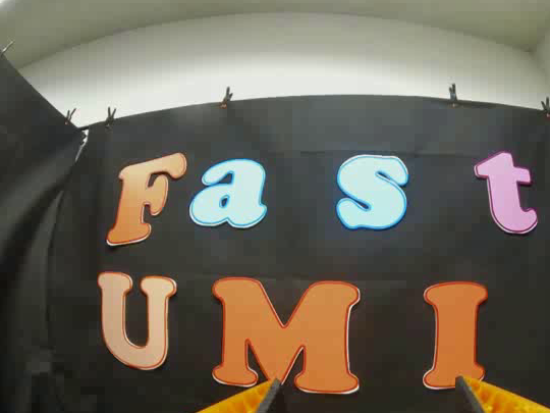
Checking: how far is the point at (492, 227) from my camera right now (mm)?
760 millimetres.

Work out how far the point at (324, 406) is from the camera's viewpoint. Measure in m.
0.638 metres.

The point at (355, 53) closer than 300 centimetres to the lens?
Yes.

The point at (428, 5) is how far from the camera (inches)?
80.5 inches.

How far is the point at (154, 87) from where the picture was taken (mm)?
2162 millimetres.

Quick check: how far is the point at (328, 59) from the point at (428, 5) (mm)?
1076 millimetres.

